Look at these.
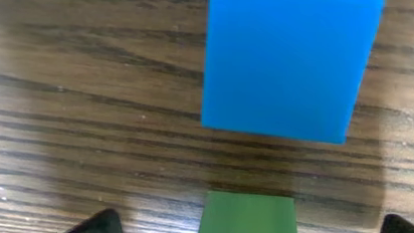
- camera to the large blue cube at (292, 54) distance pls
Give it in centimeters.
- 5.2 cm.
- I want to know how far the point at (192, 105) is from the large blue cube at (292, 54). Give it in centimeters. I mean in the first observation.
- 4.1 cm.
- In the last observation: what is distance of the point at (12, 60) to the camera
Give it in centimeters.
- 9.1 cm.
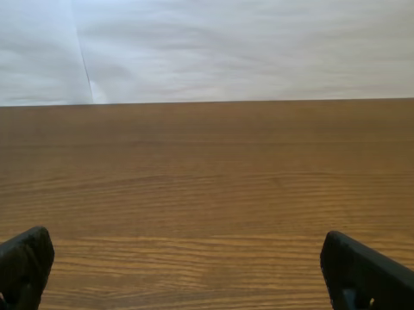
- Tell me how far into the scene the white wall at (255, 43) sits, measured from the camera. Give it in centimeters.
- 59.1 cm.
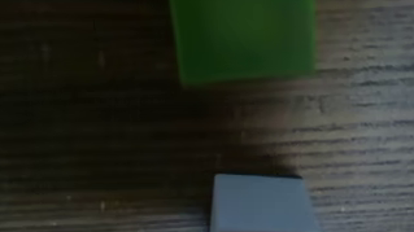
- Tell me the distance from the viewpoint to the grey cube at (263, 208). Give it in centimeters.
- 10.4 cm.
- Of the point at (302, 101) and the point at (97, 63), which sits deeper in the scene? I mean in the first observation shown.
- The point at (97, 63).
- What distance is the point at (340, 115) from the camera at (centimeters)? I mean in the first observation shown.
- 5.5 cm.
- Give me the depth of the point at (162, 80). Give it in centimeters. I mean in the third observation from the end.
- 8.7 cm.
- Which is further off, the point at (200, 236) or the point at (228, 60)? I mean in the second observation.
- The point at (228, 60).
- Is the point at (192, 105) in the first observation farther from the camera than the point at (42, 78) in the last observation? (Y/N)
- N.
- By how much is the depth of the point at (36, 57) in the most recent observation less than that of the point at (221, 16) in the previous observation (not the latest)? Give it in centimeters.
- 44.5 cm.
